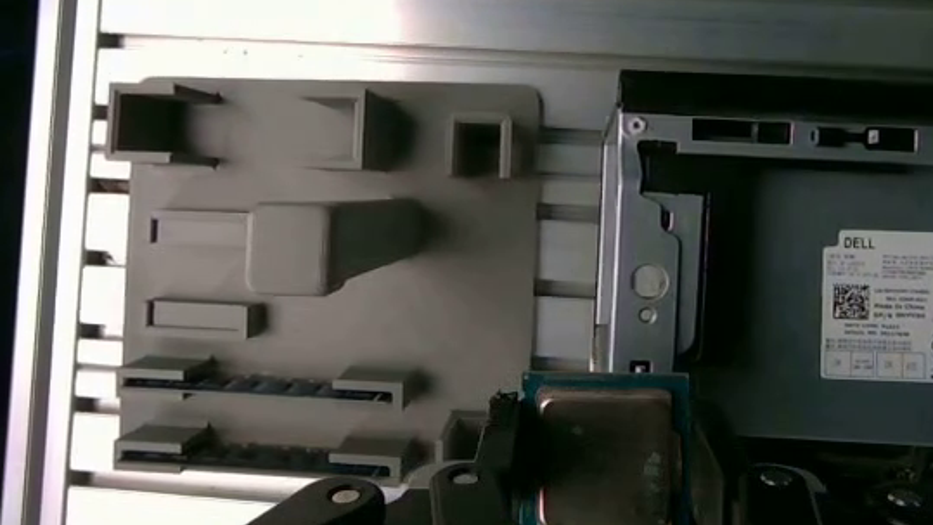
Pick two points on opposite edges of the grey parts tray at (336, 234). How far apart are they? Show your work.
Actual size: about 21.8 cm
Opposite edges: (127, 275), (532, 283)
Apparent size = sqrt((532 - 127)^2 + (283 - 275)^2) = 405 px
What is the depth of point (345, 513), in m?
0.098
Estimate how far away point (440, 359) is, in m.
0.354
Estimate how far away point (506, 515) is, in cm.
9.9
